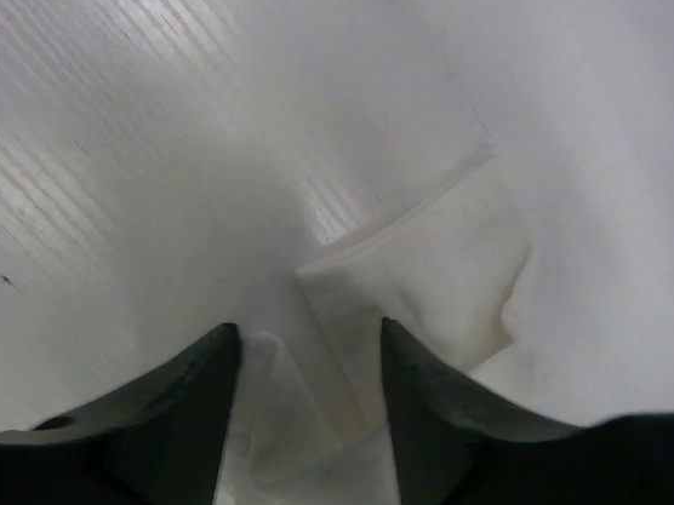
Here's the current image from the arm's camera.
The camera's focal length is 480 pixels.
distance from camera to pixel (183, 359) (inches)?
4.2
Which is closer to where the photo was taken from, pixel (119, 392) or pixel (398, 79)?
pixel (119, 392)
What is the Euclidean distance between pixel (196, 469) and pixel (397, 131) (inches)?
4.2
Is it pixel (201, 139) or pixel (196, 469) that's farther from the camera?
pixel (201, 139)
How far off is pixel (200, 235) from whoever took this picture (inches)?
5.5
